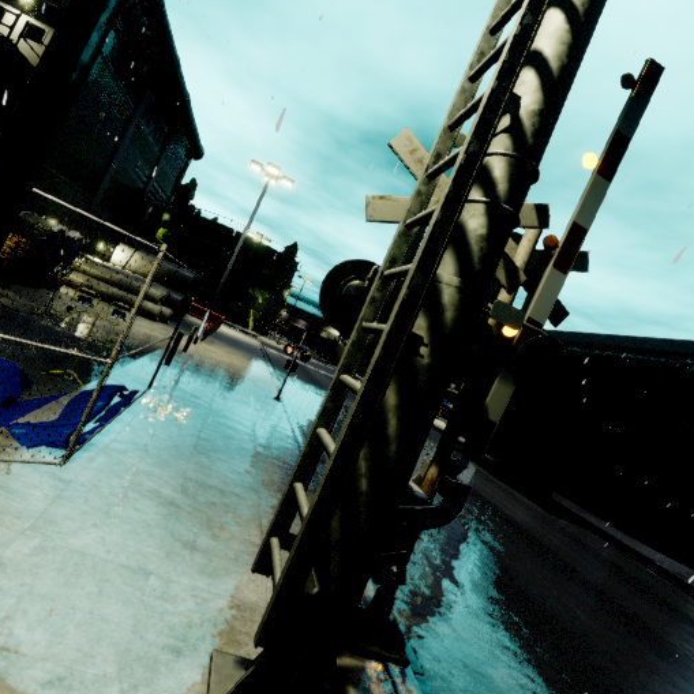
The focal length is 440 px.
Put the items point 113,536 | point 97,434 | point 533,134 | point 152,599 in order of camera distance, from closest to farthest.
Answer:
point 533,134, point 152,599, point 113,536, point 97,434

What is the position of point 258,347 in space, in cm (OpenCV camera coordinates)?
(-795, -18, 3871)

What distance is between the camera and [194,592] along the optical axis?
4452 mm

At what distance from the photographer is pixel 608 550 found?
18.3 metres

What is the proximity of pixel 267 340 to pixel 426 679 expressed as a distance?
56.6 m

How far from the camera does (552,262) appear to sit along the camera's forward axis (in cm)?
516

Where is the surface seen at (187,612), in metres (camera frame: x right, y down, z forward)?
(-1.47, 2.41, 4.15)

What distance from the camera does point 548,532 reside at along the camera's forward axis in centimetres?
1650

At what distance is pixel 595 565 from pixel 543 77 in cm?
1575

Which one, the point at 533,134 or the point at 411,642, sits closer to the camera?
the point at 533,134

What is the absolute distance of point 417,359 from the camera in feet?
10.7

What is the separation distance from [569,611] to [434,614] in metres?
4.43

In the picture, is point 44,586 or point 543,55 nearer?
point 543,55

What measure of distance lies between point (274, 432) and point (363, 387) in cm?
941

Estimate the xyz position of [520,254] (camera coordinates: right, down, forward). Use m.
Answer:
(1.99, -1.09, 5.03)

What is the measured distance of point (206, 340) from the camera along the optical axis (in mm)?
26285

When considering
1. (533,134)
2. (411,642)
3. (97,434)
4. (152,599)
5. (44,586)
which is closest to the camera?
(533,134)

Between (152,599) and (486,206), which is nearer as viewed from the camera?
(486,206)

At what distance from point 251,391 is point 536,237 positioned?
12.9 meters

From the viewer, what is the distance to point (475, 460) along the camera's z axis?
28.5m

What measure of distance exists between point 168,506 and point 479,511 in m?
11.6

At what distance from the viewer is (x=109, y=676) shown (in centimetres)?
322

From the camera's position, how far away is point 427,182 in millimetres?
3694
